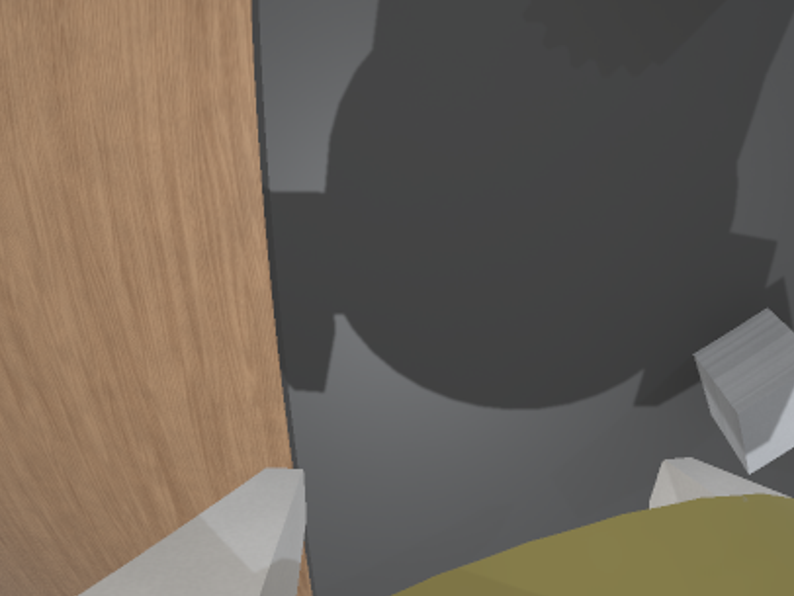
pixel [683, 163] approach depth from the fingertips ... 1.1 cm
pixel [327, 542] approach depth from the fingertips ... 3.7 cm
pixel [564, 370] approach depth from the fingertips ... 2.1 cm
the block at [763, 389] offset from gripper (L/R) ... right: 5.6 cm
